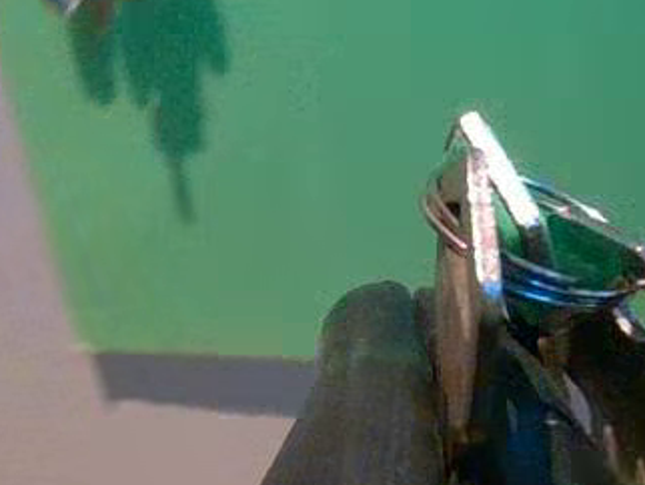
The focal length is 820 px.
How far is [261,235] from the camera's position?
433 millimetres

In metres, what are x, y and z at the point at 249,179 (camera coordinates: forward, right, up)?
(0.419, -0.037, 0.032)

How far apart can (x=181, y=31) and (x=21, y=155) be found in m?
0.13

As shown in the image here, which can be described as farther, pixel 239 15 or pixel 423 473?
pixel 239 15

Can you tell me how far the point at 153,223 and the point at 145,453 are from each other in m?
0.19

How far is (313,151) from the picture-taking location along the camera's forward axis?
0.40 m

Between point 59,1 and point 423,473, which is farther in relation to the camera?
point 59,1

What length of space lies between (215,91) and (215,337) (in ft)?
0.49

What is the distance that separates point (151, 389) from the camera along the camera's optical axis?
1.718ft

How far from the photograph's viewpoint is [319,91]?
38.6 centimetres

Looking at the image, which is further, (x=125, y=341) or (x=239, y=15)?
(x=125, y=341)

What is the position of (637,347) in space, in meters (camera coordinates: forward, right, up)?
(0.082, 0.033, -0.011)

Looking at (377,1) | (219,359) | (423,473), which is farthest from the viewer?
(219,359)

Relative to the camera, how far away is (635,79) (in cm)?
34.6

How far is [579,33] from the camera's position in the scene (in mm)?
344

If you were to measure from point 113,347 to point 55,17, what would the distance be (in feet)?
0.66

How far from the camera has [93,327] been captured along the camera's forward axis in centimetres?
49.9

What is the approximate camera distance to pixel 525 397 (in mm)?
70

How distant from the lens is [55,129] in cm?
43.3

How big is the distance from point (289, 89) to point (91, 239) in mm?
155

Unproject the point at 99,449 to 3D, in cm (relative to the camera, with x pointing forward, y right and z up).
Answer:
(56.7, -15.5, -14.4)

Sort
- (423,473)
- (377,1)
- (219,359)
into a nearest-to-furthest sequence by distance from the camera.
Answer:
(423,473)
(377,1)
(219,359)

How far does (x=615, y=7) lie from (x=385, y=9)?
98 mm
